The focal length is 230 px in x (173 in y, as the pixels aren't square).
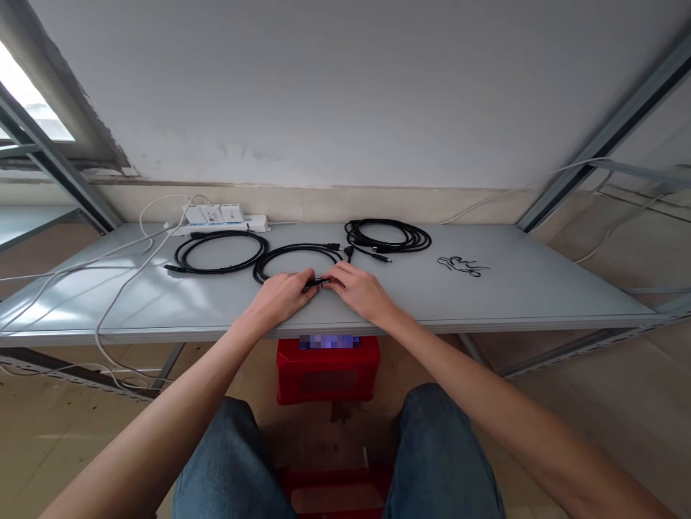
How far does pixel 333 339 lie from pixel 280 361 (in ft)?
0.530

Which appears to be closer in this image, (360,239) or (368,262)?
(368,262)

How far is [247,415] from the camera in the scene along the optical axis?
457 millimetres

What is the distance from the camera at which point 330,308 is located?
0.355m

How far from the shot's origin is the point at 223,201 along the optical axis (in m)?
0.555

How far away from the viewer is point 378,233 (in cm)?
58.4

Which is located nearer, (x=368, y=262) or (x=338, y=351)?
(x=368, y=262)

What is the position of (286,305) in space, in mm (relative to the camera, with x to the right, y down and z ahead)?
(-87, 89, 331)

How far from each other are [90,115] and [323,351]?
830mm

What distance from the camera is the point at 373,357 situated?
64.4cm

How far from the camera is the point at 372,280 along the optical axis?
0.341 metres

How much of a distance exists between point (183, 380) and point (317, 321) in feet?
0.570

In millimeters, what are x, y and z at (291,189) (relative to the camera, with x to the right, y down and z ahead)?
(-136, -232, 558)

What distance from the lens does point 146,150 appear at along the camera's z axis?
1.513ft

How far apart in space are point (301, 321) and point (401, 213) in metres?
0.450

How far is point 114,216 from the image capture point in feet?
1.737

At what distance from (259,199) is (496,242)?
24.39 inches

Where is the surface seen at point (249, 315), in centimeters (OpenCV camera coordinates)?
(-13.2, 10.1, 30.3)

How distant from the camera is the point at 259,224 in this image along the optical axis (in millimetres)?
548

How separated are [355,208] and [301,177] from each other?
6.64 inches
